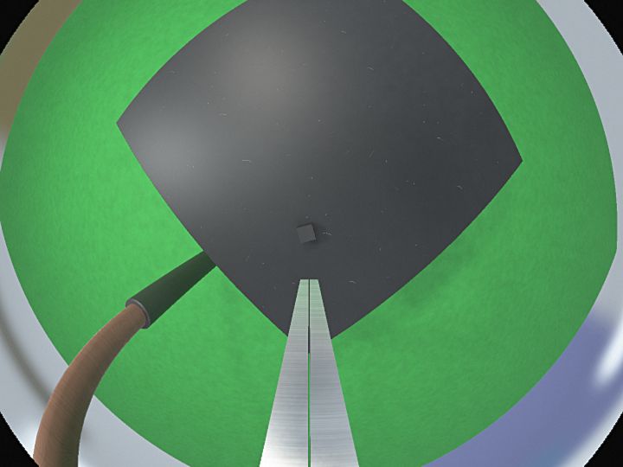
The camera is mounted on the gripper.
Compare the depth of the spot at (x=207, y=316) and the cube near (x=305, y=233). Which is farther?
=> The spot at (x=207, y=316) is deeper.
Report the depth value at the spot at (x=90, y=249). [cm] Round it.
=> About 117 cm from the camera.
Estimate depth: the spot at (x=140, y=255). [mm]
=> Maybe 1179 mm.
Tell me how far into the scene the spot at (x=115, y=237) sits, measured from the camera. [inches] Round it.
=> 45 in.
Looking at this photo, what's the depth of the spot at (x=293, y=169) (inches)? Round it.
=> Roughly 15 in.
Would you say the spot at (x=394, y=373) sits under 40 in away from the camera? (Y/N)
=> N
